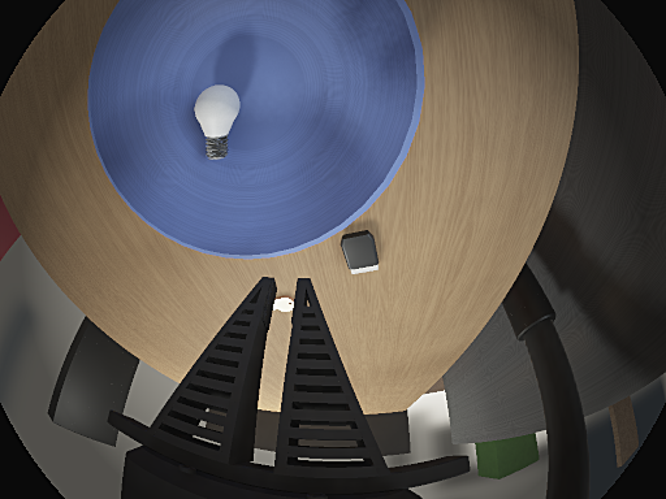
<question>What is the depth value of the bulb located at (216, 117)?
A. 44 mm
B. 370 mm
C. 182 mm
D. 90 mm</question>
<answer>D</answer>
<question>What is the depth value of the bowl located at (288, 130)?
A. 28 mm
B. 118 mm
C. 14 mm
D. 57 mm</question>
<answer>B</answer>
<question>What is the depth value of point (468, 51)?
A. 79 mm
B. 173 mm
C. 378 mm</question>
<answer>A</answer>
